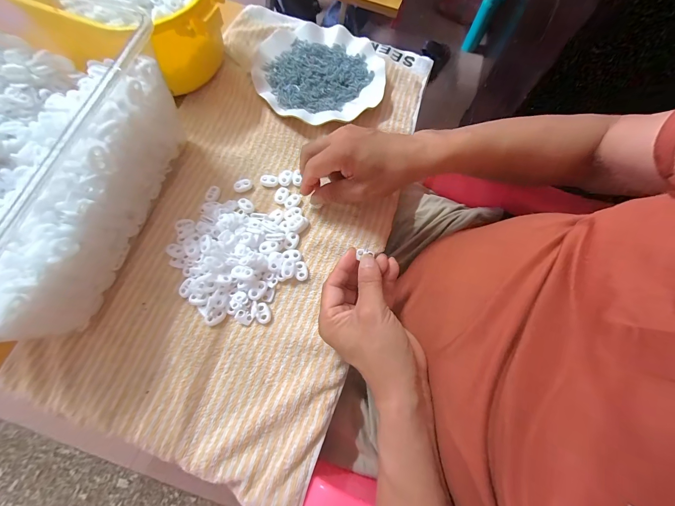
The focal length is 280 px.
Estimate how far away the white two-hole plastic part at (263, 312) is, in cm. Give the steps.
Endpoints: (263, 302), (263, 324)
Physical size ≈ 2.4 cm
Apparent size = 324 − 302 = 22 px
Distance from the camera = focal length × physical size / apparent size = 280 × 2.4 / 22 = 30.5 cm
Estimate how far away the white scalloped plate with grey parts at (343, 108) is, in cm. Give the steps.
Endpoints: (251, 73), (385, 73)
Physical size ≈ 19.1 cm
Apparent size = 385 − 251 = 134 px
Distance from the camera = focal length × physical size / apparent size = 280 × 19.1 / 134 = 39.9 cm
